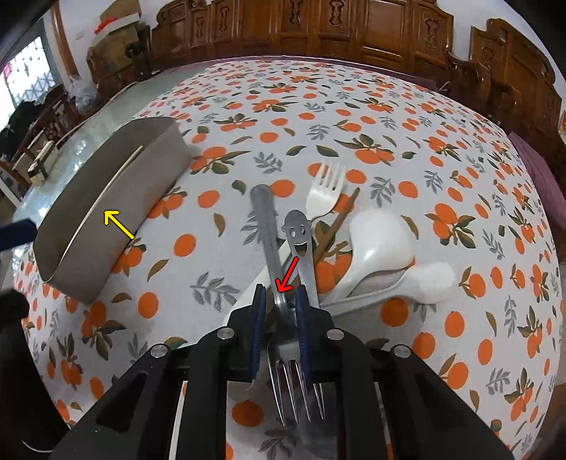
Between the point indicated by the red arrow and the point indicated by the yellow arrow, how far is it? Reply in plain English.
~15.6 centimetres
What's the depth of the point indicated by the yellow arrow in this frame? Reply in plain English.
Looks like 13.8 centimetres.
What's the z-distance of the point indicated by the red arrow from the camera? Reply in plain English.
I'd say 13.2 centimetres.
